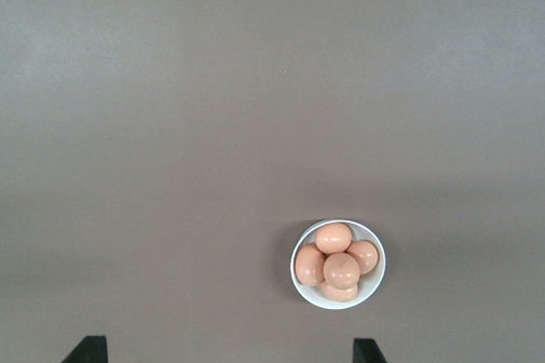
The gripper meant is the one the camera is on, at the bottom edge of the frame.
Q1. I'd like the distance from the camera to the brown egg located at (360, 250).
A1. The photo places the brown egg located at (360, 250) at a depth of 518 mm.

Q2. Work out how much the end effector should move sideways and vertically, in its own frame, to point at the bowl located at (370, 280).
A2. To center the bowl located at (370, 280) on the tool axis, the gripper moves 152 mm to the right and 90 mm down.

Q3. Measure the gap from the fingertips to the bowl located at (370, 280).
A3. Measured at the fingertips, my distance to the bowl located at (370, 280) is 397 mm.

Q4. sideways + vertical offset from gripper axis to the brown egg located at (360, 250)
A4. Aligning the claw with the brown egg located at (360, 250) in the gripper's own frame takes 137 mm to the right and 49 mm down.

